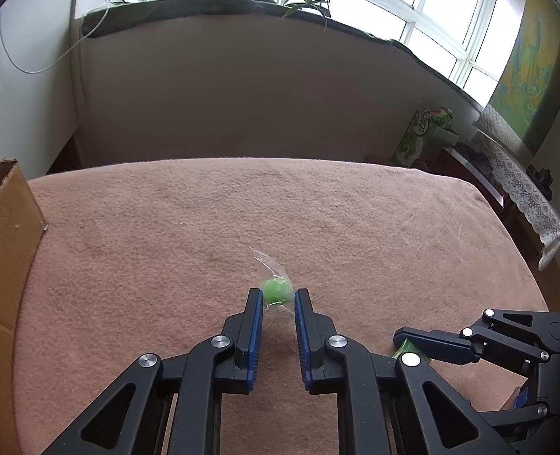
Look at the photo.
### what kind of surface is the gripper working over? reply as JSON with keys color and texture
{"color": "pinkish brown", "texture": "soft fabric"}

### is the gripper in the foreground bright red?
No, the gripper is black.

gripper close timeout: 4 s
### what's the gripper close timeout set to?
4 s

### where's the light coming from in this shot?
Daylight from the windows up top

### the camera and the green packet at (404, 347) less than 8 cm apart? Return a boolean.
False

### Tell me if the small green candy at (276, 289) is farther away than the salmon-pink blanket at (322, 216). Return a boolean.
False

